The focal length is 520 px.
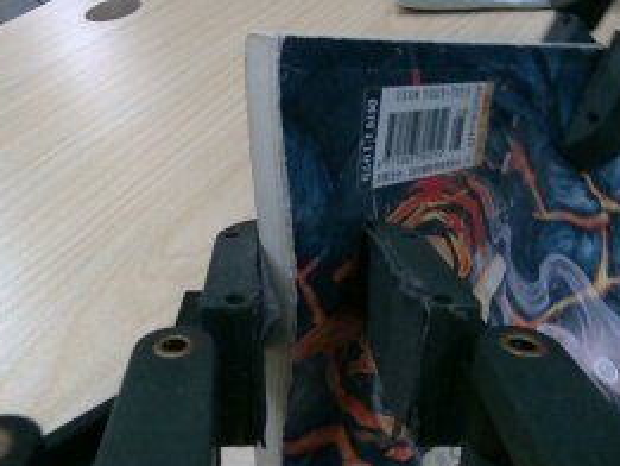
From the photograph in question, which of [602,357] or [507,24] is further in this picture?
[507,24]

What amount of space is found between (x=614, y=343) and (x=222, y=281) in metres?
0.148

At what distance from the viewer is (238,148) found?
26.9 cm

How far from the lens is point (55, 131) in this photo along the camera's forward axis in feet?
0.978

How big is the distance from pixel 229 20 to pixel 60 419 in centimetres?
31.8

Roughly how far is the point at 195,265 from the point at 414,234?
0.134 meters

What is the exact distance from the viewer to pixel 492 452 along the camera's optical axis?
0.070 m

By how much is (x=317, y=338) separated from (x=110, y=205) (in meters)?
0.181

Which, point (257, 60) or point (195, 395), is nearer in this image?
point (195, 395)

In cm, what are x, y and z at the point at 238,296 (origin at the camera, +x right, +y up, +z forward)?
(-1.1, -0.9, 7.7)

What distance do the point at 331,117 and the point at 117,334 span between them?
0.453 feet

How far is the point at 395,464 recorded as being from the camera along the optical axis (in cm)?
11.0

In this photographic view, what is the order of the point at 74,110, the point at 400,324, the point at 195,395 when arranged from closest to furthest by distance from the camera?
the point at 195,395, the point at 400,324, the point at 74,110

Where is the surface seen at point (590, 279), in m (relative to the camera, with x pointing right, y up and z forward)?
(0.096, -0.016, 0.184)

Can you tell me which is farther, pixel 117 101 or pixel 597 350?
pixel 117 101

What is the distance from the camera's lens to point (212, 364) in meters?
0.065

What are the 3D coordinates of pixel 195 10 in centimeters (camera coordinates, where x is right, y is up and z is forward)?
(-9.3, 18.1, 41.0)

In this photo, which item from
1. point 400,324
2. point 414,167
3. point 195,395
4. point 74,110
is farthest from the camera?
point 74,110

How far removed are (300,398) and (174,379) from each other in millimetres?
40

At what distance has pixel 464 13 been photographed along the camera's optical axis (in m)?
0.361

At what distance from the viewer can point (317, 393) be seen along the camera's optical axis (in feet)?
0.325

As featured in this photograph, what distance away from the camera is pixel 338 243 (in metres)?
0.100

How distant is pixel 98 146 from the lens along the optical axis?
0.929 feet
